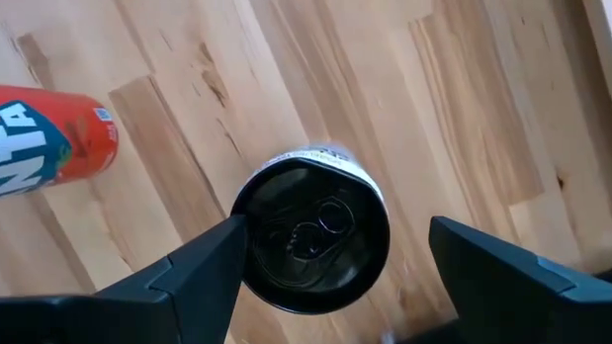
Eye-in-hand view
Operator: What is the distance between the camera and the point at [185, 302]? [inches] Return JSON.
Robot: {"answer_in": 2.5}
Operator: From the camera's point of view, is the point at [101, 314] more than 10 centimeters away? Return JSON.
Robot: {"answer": false}
